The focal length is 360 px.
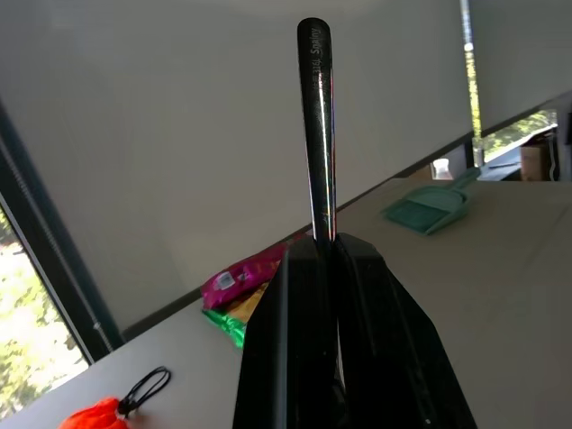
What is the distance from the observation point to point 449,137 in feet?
4.068

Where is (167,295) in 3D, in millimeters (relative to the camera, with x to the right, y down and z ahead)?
(-248, 169, 740)

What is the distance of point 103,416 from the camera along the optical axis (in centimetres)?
34.9

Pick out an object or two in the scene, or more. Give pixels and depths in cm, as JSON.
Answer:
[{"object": "spoon", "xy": [318, 132], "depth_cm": 9.3}, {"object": "teal scoop", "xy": [430, 209], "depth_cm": 66.6}]

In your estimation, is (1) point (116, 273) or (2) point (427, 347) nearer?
(2) point (427, 347)

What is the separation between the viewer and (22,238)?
1.999ft

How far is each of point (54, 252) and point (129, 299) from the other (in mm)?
161

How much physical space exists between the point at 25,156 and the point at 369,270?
67.7 centimetres

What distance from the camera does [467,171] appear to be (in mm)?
706

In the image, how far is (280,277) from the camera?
74mm

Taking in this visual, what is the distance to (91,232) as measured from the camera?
0.642m

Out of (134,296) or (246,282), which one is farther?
(134,296)

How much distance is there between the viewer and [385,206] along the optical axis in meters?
0.758

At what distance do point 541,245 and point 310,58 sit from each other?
49.7 cm

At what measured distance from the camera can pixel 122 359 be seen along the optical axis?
50.6cm

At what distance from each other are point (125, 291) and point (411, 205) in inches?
23.22

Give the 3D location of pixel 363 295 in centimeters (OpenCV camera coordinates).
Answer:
(1.5, 1.5, 6.8)

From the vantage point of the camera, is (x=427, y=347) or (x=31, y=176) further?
(x=31, y=176)
